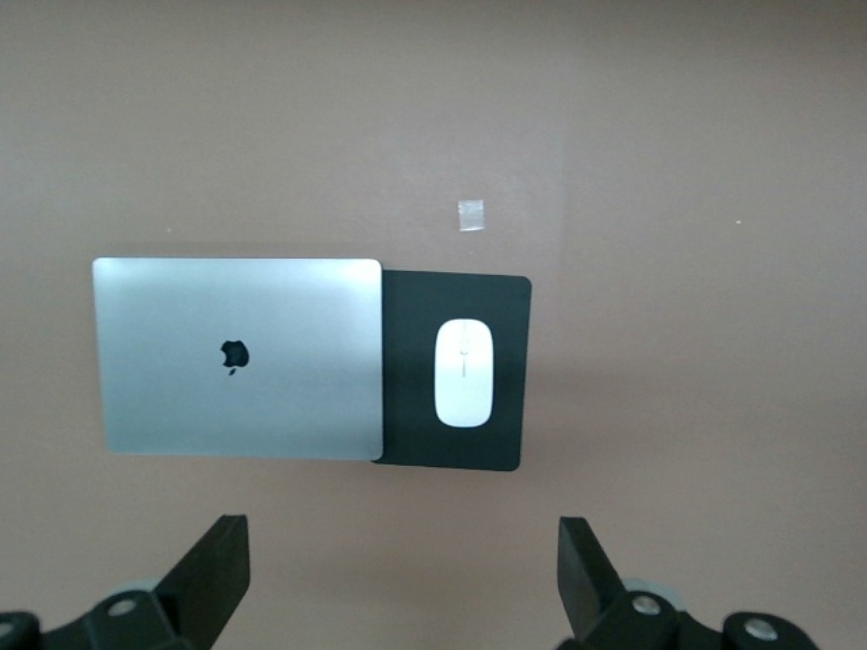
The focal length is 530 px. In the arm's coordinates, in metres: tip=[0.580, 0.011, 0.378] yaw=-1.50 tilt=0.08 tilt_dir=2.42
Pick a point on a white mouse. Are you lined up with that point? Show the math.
White mouse: pixel (465, 341)
Spot straight below the gripper: (449, 337)
Gap right in the image: about 0.016 m
Gap up in the image: about -0.004 m
Image right, in the arm's axes = (cos(yaw), sin(yaw)) = (cos(-1.50), sin(-1.50)) = (0.071, -0.997)
Image up, in the arm's axes = (-sin(yaw), cos(yaw)) = (0.997, 0.071)
Move = gap right * image right + gap up * image up = 0.016 * (0.071, -0.997) + (-0.004) * (0.997, 0.071) = (-0.003, -0.016) m
Goal = tip + move = (0.580, 0.011) + (-0.003, -0.016) = (0.577, -0.005) m
Distance to move = sqrt((-0.003)^2 + (-0.016)^2) = 0.016 m
Lined up (within 0.02 m)? 0.016 < 0.02, so yes
